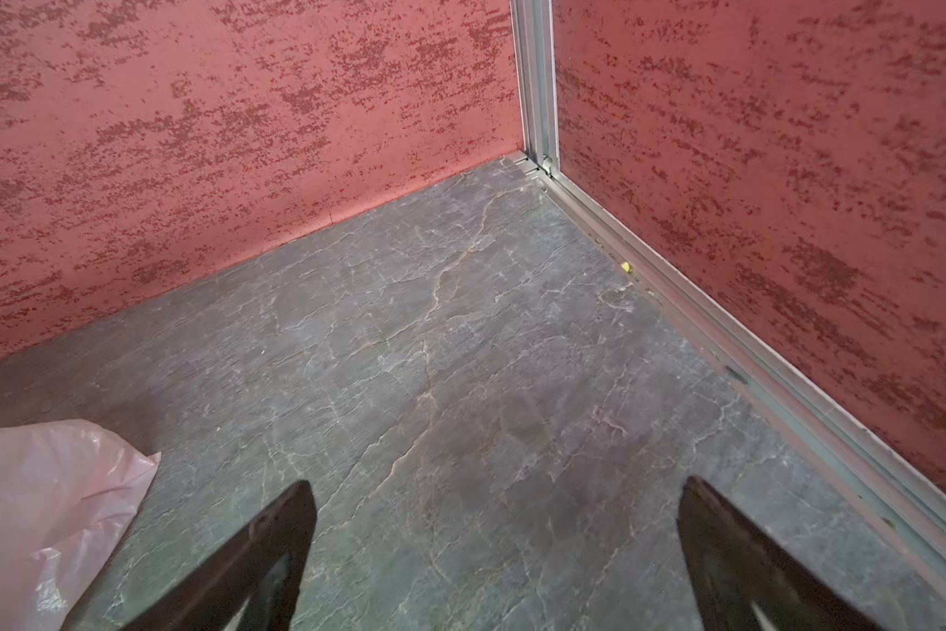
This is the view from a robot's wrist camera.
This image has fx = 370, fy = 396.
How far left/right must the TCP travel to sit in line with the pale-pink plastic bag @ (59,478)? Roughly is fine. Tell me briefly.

About 24 centimeters left.

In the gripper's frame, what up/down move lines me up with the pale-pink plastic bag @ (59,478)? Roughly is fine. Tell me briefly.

It's 10 centimeters down.

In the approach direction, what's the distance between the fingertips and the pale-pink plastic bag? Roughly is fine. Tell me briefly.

Still 8 centimeters.

